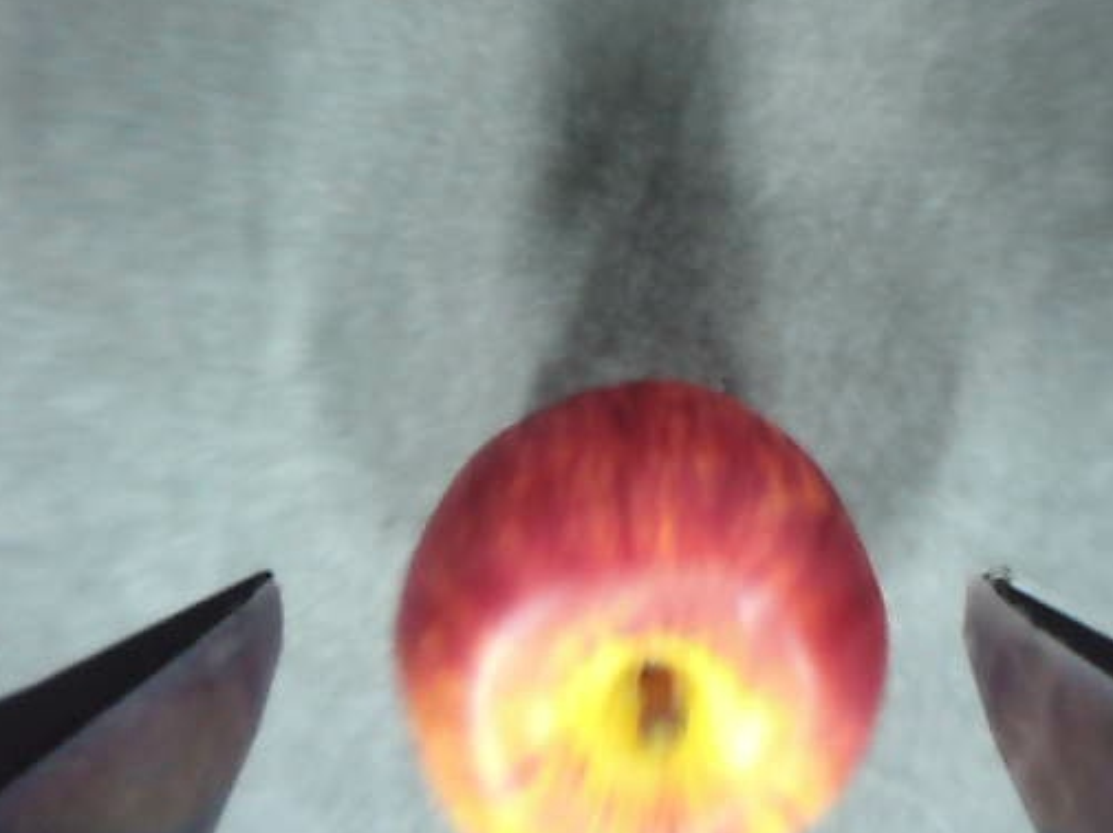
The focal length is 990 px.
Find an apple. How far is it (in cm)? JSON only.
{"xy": [642, 631], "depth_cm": 12.2}
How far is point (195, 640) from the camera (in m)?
0.105
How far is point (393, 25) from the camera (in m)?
0.185
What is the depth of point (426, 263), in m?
0.192
